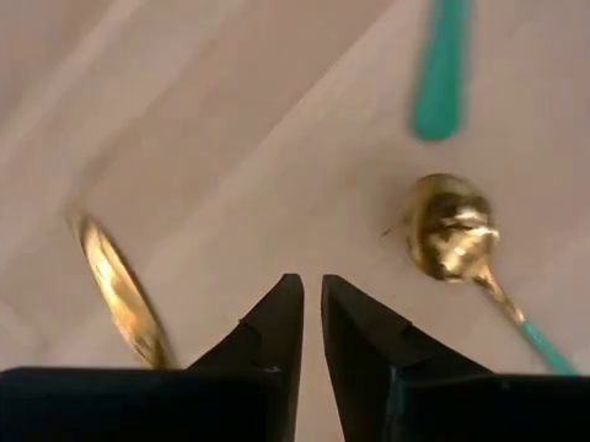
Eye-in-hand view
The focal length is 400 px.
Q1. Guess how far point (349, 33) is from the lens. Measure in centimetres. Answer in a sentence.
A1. Along the camera's viewing axis, point (349, 33) is 19.1 cm out.

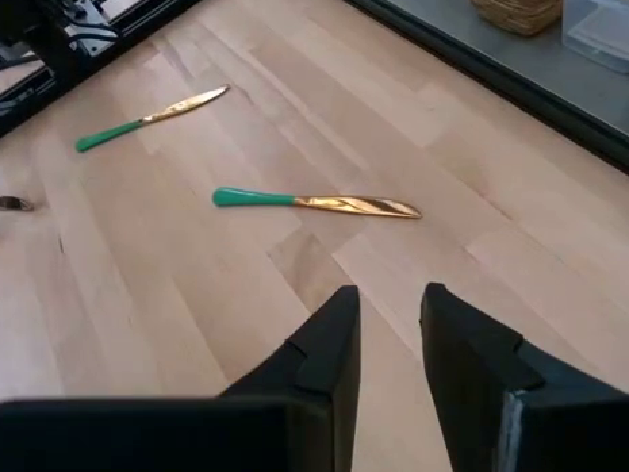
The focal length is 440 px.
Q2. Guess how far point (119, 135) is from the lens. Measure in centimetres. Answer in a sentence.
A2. Along the camera's viewing axis, point (119, 135) is 61.3 cm out.

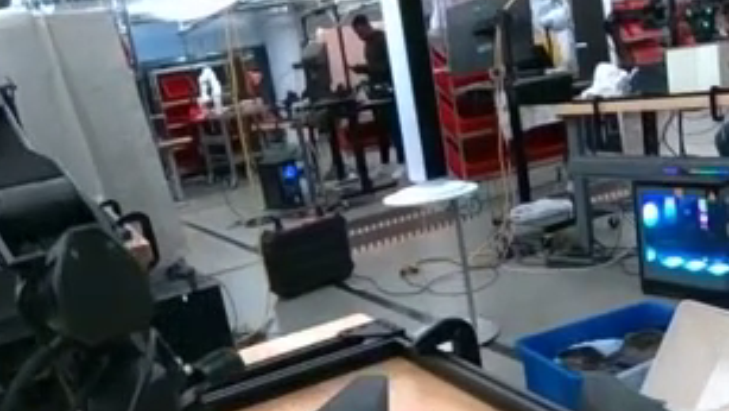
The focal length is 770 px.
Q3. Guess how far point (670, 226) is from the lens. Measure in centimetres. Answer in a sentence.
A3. Along the camera's viewing axis, point (670, 226) is 347.4 cm out.

